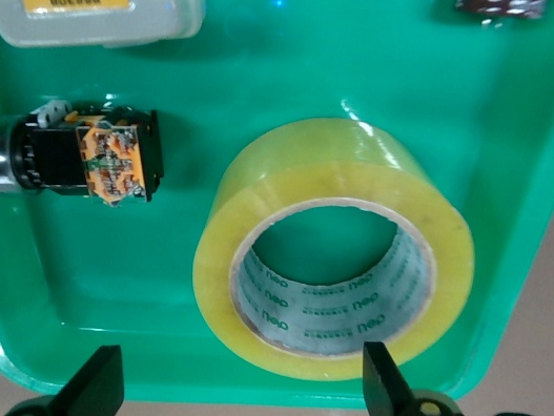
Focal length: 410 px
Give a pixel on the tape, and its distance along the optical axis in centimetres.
336,251, 21.4 cm
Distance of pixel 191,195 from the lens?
About 19.8 cm.
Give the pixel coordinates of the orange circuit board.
115,161
